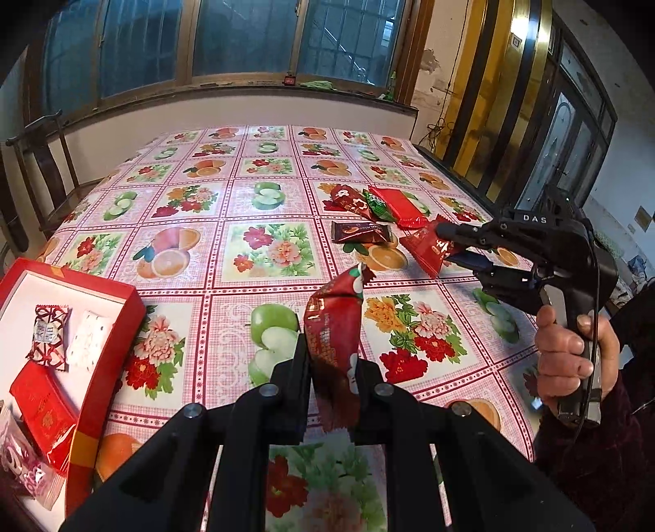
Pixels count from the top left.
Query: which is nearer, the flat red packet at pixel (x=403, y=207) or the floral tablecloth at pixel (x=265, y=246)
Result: the floral tablecloth
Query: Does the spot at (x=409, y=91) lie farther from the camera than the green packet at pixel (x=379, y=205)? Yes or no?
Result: yes
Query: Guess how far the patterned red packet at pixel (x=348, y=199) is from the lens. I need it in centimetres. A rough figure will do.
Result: approx. 34 centimetres
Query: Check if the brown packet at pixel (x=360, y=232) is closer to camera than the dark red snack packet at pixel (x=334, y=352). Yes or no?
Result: no
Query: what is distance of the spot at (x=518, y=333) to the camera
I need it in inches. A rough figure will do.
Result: approx. 9 inches
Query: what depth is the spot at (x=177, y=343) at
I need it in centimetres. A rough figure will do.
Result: approx. 16 centimetres
